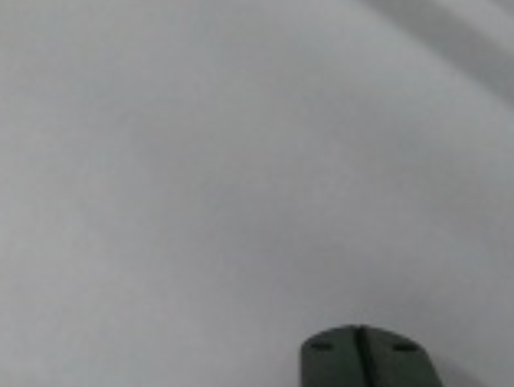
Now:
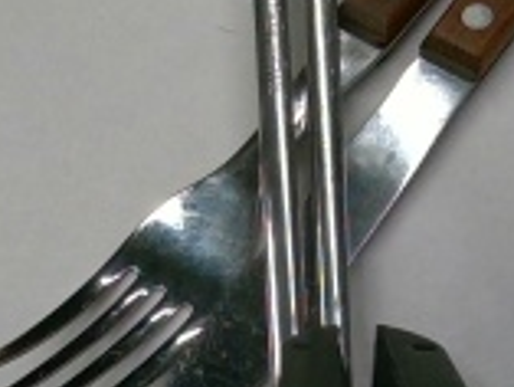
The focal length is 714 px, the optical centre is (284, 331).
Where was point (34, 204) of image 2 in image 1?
out of view
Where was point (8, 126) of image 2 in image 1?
out of view
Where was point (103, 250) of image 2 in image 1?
out of view
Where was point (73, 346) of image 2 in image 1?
out of view
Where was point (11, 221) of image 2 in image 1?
out of view
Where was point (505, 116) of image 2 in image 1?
out of view
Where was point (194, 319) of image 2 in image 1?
out of view
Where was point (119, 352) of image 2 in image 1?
out of view
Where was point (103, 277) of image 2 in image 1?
out of view
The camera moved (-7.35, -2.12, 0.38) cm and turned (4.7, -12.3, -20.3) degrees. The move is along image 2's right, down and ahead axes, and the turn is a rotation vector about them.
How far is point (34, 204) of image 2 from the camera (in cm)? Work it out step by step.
Match in image 1: out of view, so can't triangulate
Estimated depth ≈ 14.0 cm
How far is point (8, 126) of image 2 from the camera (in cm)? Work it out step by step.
Match in image 1: out of view, so can't triangulate
Estimated depth ≈ 14.7 cm
